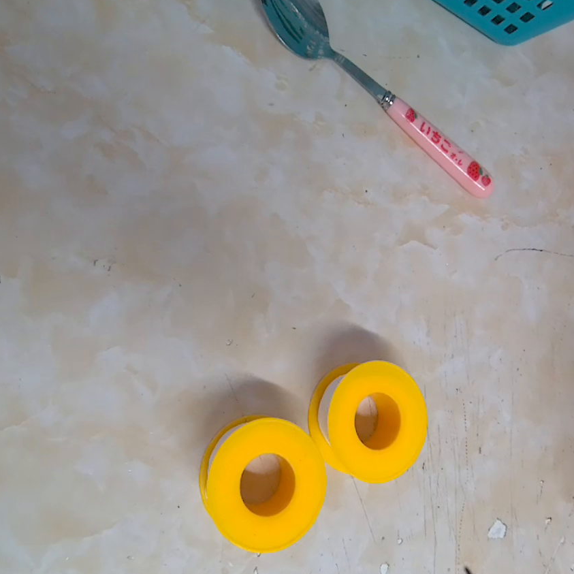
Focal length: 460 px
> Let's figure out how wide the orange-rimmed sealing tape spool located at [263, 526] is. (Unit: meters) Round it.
0.06 meters
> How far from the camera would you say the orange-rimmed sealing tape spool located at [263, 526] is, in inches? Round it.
8 inches
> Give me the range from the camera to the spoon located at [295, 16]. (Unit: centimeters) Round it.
24 centimeters
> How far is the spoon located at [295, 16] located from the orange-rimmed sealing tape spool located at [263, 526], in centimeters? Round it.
24 centimeters
